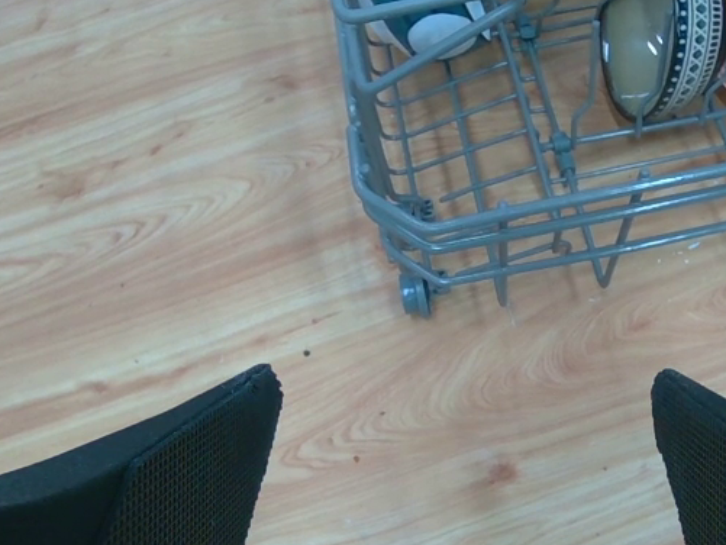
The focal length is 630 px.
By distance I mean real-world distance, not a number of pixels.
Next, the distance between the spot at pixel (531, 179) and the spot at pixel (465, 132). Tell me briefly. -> About 63 mm apart.
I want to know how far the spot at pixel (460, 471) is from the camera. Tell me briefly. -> Depth: 364 mm.
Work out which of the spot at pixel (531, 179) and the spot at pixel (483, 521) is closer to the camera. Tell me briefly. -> Looks like the spot at pixel (483, 521).
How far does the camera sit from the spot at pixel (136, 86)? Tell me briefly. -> About 560 mm from the camera.
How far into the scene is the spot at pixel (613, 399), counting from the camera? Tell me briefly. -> Roughly 361 mm from the viewpoint.
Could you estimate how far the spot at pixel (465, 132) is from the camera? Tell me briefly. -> The depth is 466 mm.
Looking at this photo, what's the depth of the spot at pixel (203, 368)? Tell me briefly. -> Somewhere near 432 mm.
